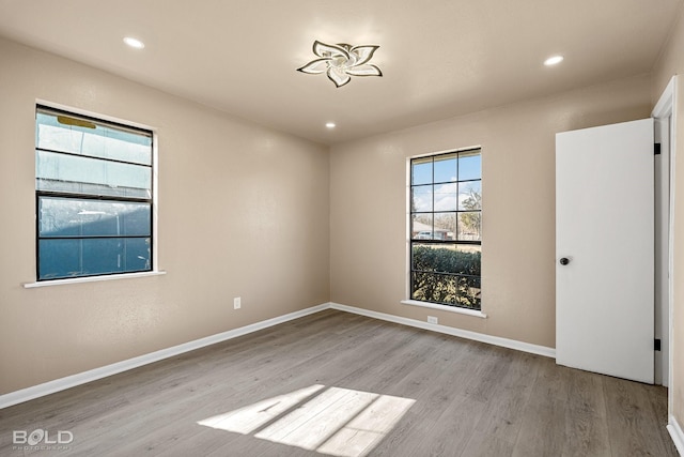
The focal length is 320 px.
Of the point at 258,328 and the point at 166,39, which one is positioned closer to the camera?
the point at 166,39

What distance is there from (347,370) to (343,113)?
109 inches

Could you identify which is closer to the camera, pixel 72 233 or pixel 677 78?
pixel 677 78

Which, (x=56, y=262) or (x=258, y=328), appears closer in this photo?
(x=56, y=262)

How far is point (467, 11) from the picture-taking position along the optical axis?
204 cm

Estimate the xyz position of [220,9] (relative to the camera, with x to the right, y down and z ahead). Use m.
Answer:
(-0.76, -1.37, 2.01)

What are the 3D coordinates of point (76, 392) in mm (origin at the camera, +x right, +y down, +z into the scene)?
(-2068, 1273, 2508)

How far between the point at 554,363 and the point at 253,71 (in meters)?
3.82

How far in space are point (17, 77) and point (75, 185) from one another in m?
0.83

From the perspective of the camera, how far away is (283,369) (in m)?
2.94

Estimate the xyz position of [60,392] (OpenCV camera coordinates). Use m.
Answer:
(-2.19, 1.27, 2.51)

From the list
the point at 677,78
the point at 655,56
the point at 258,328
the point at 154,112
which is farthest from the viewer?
the point at 258,328

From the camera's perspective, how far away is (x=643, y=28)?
219 centimetres

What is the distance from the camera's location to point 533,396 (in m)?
2.46

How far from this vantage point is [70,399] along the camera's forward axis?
2402 millimetres

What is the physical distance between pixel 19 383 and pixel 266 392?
179 cm

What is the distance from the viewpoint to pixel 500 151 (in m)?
3.54

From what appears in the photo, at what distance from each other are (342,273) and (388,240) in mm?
1003

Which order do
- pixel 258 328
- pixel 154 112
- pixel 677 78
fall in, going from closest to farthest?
pixel 677 78 → pixel 154 112 → pixel 258 328

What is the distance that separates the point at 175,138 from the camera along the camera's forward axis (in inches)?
130

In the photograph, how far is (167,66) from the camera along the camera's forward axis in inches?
106

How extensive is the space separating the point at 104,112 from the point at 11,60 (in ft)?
2.00

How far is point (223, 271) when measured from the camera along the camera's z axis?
3.73m
